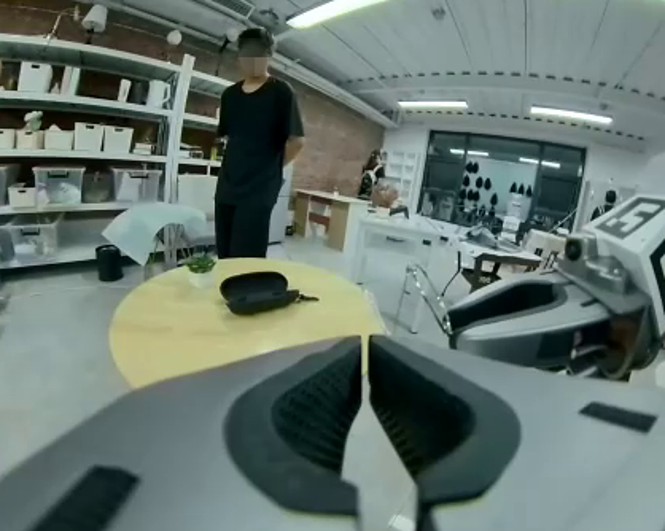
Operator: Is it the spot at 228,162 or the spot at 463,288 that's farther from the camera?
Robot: The spot at 463,288
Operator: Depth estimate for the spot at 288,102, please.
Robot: Around 1.05 meters
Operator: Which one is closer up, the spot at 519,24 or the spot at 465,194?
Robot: The spot at 519,24
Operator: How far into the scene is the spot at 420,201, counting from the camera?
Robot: Around 5.07 meters
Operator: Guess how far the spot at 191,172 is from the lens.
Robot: Around 2.40 meters
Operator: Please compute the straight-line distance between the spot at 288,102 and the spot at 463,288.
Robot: Around 2.54 meters
